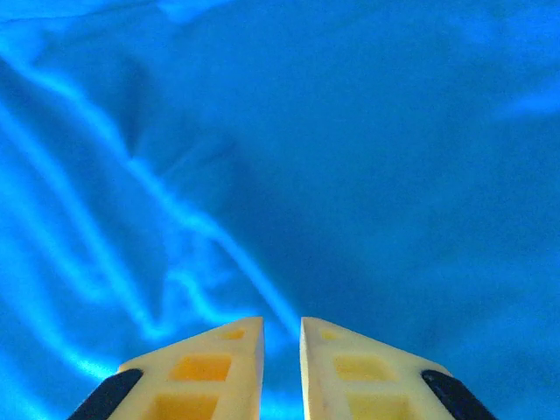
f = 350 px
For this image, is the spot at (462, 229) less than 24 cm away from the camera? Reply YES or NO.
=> YES
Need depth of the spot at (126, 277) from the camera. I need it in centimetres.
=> 15 cm
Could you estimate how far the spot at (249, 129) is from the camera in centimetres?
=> 12 cm
